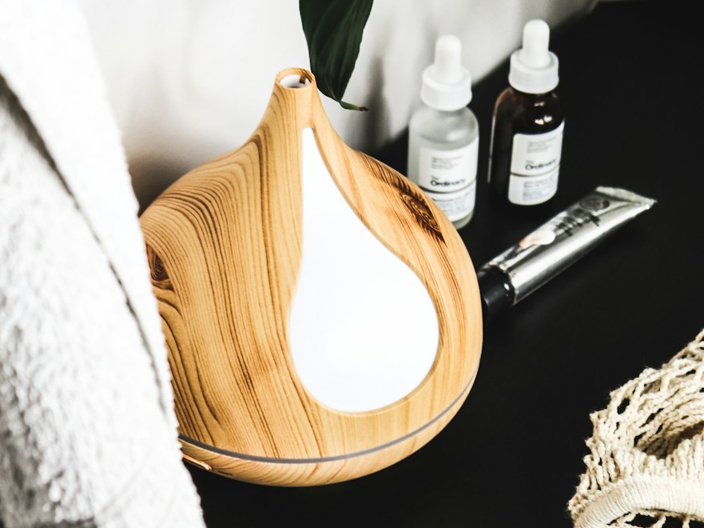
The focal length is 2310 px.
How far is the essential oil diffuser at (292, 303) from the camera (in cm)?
95.0
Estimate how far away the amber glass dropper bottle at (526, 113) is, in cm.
108.8
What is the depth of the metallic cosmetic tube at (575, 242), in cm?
107.0
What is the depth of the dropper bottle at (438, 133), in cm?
107.7
